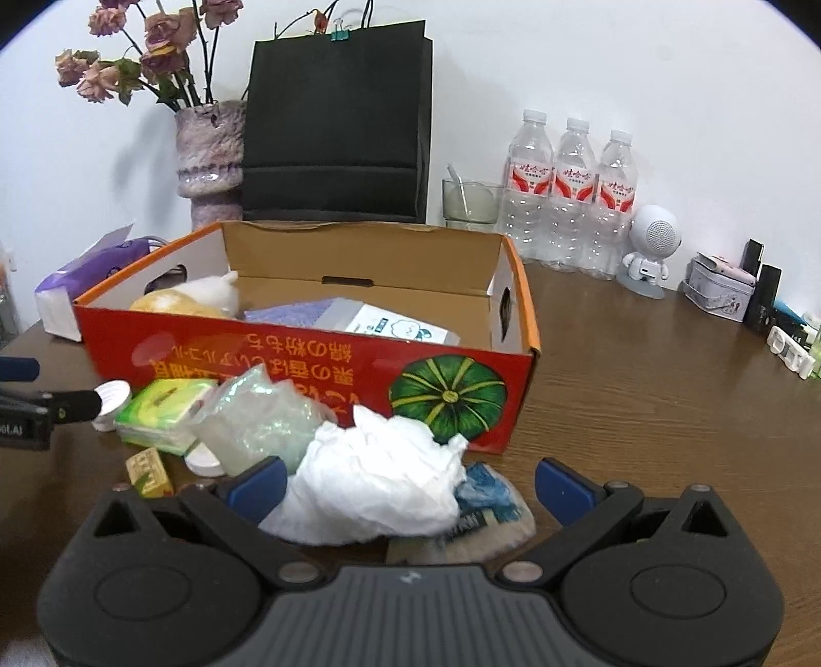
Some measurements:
From the image, the width of the white tissue wad at 369,480 is estimated at 3 inches.
Relative to the camera, the white tissue wad at 369,480 sits at a depth of 6 inches.
From where the picture was taken, the white label at 372,320 is about 9 inches away.
